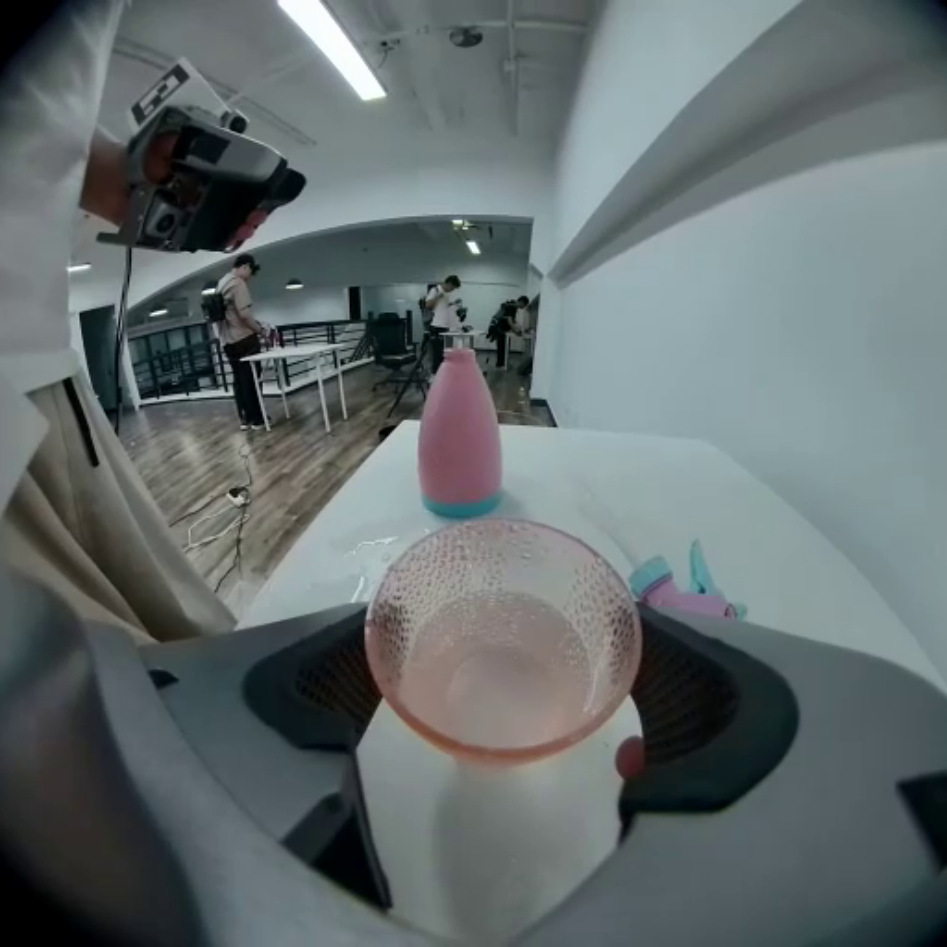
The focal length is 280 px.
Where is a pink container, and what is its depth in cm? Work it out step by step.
Pixel: (461, 439)
Endpoints: (418, 431), (498, 431)
Size in the image = 498 − 418 = 80 px
True size ≈ 7.2 cm
Depth = focal length × true size ÷ size in the image = 280 × 7.2 ÷ 80 = 25.2 cm
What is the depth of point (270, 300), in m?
4.069
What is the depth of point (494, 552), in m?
0.090
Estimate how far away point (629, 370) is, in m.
1.040
